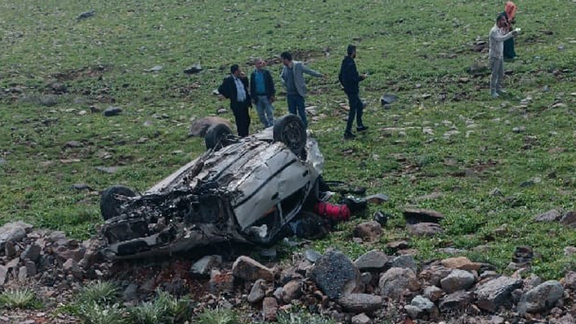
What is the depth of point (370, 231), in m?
11.742
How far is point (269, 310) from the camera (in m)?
9.695
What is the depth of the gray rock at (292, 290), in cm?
974.2
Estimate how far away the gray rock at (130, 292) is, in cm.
1075.0
